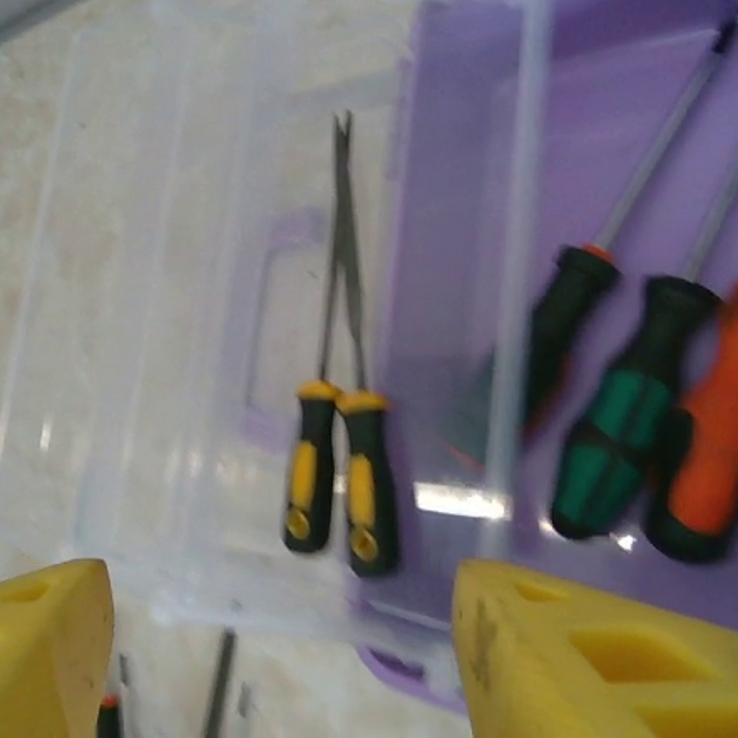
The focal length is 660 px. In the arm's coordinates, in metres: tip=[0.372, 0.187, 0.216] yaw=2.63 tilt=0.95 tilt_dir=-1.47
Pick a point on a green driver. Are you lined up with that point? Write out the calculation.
Green driver: at (613, 437)
Spot straight below the gripper: (614, 551)
Gap right in the image ≈ 0.010 m
Gap up in the image ≈ 0.039 m
Image right, in the arm's axes = (cos(yaw), sin(yaw)) = (cos(2.63), sin(2.63)) = (-0.872, 0.490)
Image up, in the arm's axes = (-sin(yaw), cos(yaw)) = (-0.490, -0.872)
Move = gap right * image right + gap up * image up = 0.010 * (-0.872, 0.490) + 0.039 * (-0.490, -0.872) = (-0.028, -0.029) m
Target = tip + move = (0.372, 0.187) + (-0.028, -0.029) = (0.344, 0.158) m
Length of the move = sqrt((-0.028)^2 + (-0.029)^2) = 0.040 m
Lined up (within 0.02 m)? 0.040 >= 0.02, so no
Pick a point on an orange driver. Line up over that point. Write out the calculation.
Orange driver: at (727, 412)
Spot straight below the gripper: (614, 551)
Gap right in the image ≈ 0.045 m
Gap up in the image ≈ 0.045 m
Image right, in the arm's axes = (cos(yaw), sin(yaw)) = (cos(2.63), sin(2.63)) = (-0.872, 0.490)
Image up, in the arm's axes = (-sin(yaw), cos(yaw)) = (-0.490, -0.872)
Move = gap right * image right + gap up * image up = 0.045 * (-0.872, 0.490) + 0.045 * (-0.490, -0.872) = (-0.061, -0.017) m
Target = tip + move = (0.372, 0.187) + (-0.061, -0.017) = (0.311, 0.170) m
Length of the move = sqrt((-0.061)^2 + (-0.017)^2) = 0.063 m
Already lined up (within 0.02 m)? 0.063 >= 0.02, so no
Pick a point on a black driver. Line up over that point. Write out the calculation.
Black driver: at (571, 312)
Spot straight below the gripper: (614, 551)
Gap right in the image ≈ 0.001 m
Gap up in the image ≈ 0.089 m
Image right, in the arm's axes = (cos(yaw), sin(yaw)) = (cos(2.63), sin(2.63)) = (-0.872, 0.490)
Image up, in the arm's axes = (-sin(yaw), cos(yaw)) = (-0.490, -0.872)
Move = gap right * image right + gap up * image up = 0.001 * (-0.872, 0.490) + 0.089 * (-0.490, -0.872) = (-0.044, -0.077) m
Target = tip + move = (0.372, 0.187) + (-0.044, -0.077) = (0.328, 0.110) m
Length of the move = sqrt((-0.044)^2 + (-0.077)^2) = 0.089 m
Already lined up (within 0.02 m)? 0.089 >= 0.02, so no
